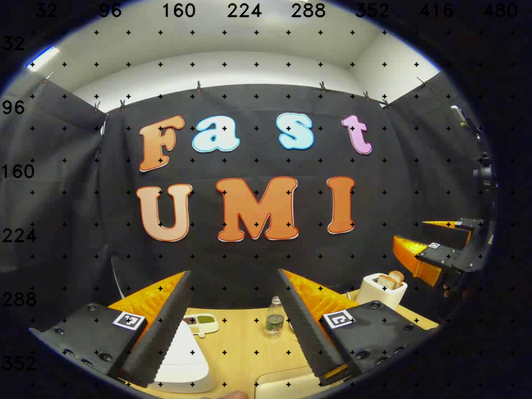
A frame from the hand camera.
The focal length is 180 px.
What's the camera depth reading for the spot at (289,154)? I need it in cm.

Roughly 75.9 centimetres.

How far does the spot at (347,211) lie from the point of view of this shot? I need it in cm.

Roughly 69.5 centimetres.

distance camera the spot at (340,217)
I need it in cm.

Roughly 69.7 centimetres.

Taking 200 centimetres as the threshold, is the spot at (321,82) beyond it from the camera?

No.

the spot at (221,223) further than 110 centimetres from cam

No.

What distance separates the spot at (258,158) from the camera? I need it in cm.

Roughly 75.3 centimetres.

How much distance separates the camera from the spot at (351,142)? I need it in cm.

Roughly 74.9 centimetres.

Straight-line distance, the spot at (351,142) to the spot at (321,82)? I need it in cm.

Roughly 54.8 centimetres.

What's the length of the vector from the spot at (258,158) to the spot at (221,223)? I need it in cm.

Roughly 35.6 centimetres.

